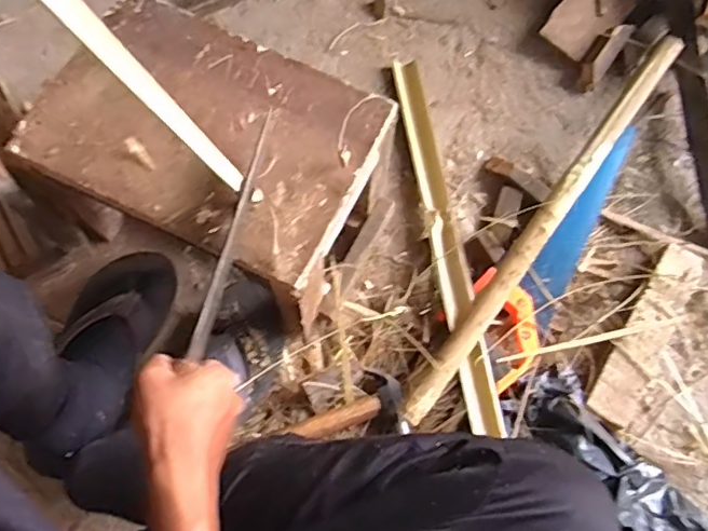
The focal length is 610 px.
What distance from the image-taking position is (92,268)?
78.5 centimetres

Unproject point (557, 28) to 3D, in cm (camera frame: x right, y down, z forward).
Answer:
(30.5, -35.5, 90.2)

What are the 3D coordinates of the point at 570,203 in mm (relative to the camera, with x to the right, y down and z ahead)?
(279, -80, 776)

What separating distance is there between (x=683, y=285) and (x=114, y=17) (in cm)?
76.2

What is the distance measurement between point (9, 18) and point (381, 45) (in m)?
0.565

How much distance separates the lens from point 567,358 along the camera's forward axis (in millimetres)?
760

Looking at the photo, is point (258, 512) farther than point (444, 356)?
No

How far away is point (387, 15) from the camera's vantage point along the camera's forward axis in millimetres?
933

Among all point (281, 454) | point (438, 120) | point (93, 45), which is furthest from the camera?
point (438, 120)

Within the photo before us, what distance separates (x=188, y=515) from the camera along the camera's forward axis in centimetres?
39.8

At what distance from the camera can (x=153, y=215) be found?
565 mm

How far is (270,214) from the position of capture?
56.8 cm

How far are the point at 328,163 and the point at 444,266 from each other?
0.775ft

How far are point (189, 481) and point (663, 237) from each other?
28.01 inches

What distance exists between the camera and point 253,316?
734mm

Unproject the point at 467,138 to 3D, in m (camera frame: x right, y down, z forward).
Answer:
(0.163, -0.181, 0.864)

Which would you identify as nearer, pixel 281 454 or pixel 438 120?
pixel 281 454

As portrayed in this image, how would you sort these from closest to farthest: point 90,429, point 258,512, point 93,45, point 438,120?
point 93,45 < point 258,512 < point 90,429 < point 438,120

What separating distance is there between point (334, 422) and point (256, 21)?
0.619 metres

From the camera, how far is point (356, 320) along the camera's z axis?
76.7 centimetres

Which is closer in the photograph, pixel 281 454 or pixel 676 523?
pixel 281 454

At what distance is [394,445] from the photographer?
52.2 cm

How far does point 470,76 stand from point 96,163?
1.834 ft
